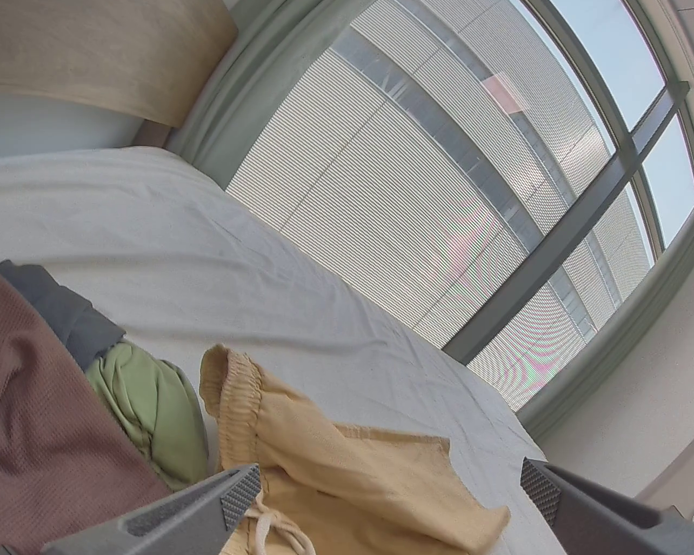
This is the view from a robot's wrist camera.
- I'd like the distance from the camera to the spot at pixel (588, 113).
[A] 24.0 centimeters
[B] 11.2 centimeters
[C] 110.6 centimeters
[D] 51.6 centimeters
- [C]
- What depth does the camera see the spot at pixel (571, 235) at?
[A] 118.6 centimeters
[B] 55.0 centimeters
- [A]
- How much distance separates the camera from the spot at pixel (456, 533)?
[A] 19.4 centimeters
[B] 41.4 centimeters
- [A]
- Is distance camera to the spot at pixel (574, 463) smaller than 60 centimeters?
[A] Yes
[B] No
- [B]
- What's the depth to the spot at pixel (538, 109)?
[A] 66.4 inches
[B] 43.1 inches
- [B]
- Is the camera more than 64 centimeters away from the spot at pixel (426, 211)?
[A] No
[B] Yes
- [B]
